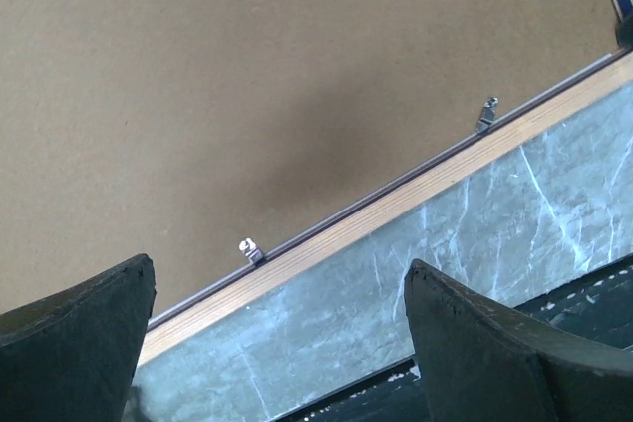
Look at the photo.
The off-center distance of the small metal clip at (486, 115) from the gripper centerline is 11.9 cm right.
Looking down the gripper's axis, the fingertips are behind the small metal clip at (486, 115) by 12.9 cm.
